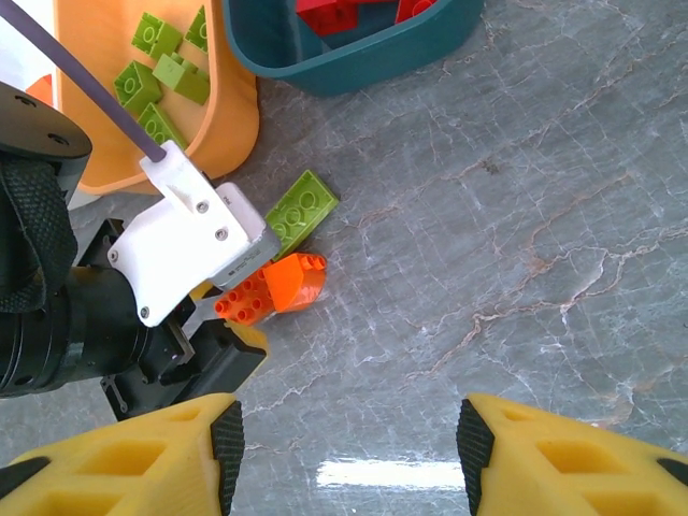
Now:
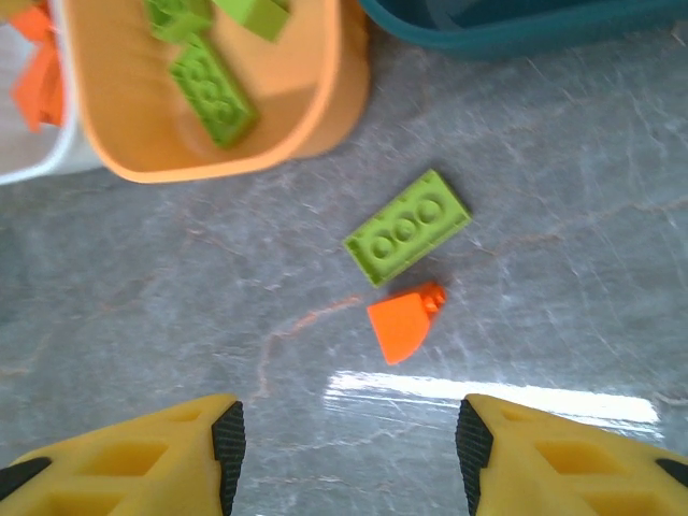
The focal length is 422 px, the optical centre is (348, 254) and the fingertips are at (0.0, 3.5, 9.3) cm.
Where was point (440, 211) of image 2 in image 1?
[315, 199]
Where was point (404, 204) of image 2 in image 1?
[292, 198]
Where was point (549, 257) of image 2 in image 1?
[393, 223]
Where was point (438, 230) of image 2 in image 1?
[315, 212]
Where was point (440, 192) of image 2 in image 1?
[315, 186]
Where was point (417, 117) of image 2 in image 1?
[301, 140]
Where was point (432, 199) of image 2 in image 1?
[310, 191]
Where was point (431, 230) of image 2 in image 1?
[311, 213]
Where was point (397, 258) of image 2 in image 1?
[289, 237]
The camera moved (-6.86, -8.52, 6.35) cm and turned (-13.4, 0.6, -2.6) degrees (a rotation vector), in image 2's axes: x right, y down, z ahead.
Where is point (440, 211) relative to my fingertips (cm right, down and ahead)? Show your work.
Match in image 1: (315, 199)
Lens distortion: small
With the camera's turn undone = (315, 199) rotated by (13.4, -0.6, 2.6) degrees = (313, 92)
Shift in x = 313 − 440 = -127 px
Pixels from centre = 313 − 348 = -35 px
Depth = (focal length × move right − pixels from centre × move ahead) ÷ shift = (422 × (-6.86) − (-35) × 6.35) ÷ (-127) = (-2894.92 − (-222.25)) ÷ (-127) = -2672.67 ÷ (-127) = 21.0 cm
Right of the camera = (x − centre x) × depth ÷ focal length = (440 − 348) × 21.0 ÷ 422 = 4.6 cm
Down from the camera = (y − centre y) × depth ÷ focal length = (211 − 254) × 21.0 ÷ 422 = -2.1 cm
Offset = (right, down, depth) − fingertips = (4.6, -2.1, 21.0) − (0.0, 3.5, 9.3) = (4.6, -5.6, 11.7) cm
If I closed now, would that point be between the fingertips? no
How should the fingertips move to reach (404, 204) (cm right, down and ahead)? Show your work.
Match in image 1: (292, 198)
Lens distortion: small
With the camera's turn undone = (292, 198) rotated by (13.4, -0.6, 2.6) degrees = (289, 89)
Shift in x = 289 − 404 = -115 px
Pixels from centre = 289 − 348 = -59 px
Depth = (focal length × move right − pixels from centre × move ahead) ÷ shift = (422 × (-6.86) − (-59) × 6.35) ÷ (-115) = (-2894.92 − (-374.65)) ÷ (-115) = -2520.27 ÷ (-115) = 21.9 cm
Right of the camera = (x − centre x) × depth ÷ focal length = (404 − 348) × 21.9 ÷ 422 = 2.9 cm
Down from the camera = (y − centre y) × depth ÷ focal length = (204 − 254) × 21.9 ÷ 422 = -2.6 cm
Offset = (right, down, depth) − fingertips = (2.9, -2.6, 21.9) − (0.0, 3.5, 9.3) = (2.9, -6.1, 12.6) cm
If I closed now, would that point be between the fingertips? no
